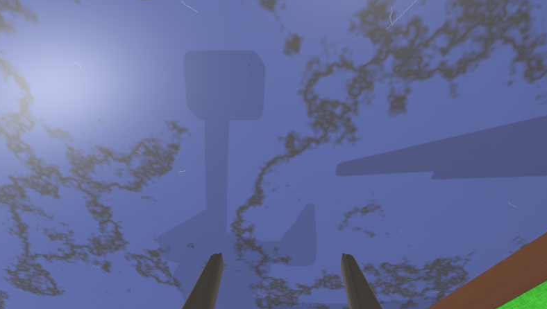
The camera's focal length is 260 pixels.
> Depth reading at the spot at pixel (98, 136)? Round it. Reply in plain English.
The spot at pixel (98, 136) lies at roughly 18 centimetres from the camera.
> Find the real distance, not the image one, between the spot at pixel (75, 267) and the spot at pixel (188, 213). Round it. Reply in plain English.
The distance of the spot at pixel (75, 267) from the spot at pixel (188, 213) is about 14 centimetres.
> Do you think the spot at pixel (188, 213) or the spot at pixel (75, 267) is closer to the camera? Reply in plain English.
Comparing how far the spot at pixel (188, 213) and the spot at pixel (75, 267) are from the camera, the nearer is the spot at pixel (188, 213).
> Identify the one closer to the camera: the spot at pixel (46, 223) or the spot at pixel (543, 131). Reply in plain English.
Between the spot at pixel (46, 223) and the spot at pixel (543, 131), the one that comes first in depth is the spot at pixel (543, 131).
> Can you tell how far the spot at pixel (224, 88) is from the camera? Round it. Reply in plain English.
In this image, the depth of the spot at pixel (224, 88) is roughly 16 centimetres.
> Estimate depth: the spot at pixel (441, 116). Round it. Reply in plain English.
The scene depth at the spot at pixel (441, 116) is 16 centimetres.
